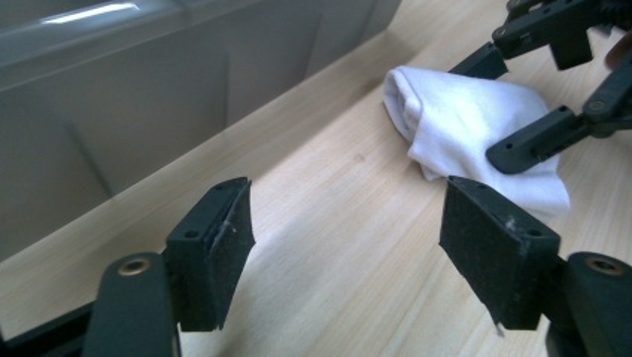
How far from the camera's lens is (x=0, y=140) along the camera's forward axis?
0.08m

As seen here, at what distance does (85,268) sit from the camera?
118 mm

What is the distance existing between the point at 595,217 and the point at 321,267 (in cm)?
17.4

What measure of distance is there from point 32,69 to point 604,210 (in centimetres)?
27.3

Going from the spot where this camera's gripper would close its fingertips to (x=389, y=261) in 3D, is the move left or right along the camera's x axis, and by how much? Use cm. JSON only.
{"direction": "right", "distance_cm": 2.4}

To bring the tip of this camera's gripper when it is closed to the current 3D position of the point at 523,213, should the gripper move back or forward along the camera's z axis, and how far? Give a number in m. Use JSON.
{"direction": "back", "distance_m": 0.038}

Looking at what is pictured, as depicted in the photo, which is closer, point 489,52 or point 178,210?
point 178,210

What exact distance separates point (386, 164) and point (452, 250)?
8.9 cm

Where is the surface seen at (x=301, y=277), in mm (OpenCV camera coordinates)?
(-6, 41, 134)

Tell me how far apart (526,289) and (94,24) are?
0.368 feet

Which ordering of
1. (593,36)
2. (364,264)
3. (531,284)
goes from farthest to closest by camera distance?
(593,36) → (364,264) → (531,284)

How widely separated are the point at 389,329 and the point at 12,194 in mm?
137

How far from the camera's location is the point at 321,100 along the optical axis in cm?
19.4

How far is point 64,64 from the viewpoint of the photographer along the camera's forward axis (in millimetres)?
72

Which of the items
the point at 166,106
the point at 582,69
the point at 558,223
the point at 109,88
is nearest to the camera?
the point at 109,88

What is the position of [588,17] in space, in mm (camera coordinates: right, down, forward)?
(143, -85, 169)

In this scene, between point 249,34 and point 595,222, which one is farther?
point 595,222

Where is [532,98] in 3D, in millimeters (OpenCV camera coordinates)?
(121, -45, 180)

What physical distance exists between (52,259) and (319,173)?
0.11 m

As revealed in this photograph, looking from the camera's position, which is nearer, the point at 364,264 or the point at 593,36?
the point at 364,264

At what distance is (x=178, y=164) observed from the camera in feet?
0.49

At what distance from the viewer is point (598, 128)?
0.14 metres

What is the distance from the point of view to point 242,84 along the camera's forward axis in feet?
0.48

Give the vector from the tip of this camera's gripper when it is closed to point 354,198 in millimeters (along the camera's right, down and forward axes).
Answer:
(9, 2, 47)

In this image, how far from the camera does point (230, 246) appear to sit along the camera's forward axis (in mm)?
82

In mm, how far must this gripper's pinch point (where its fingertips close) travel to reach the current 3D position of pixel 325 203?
43

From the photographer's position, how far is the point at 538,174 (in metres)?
0.17
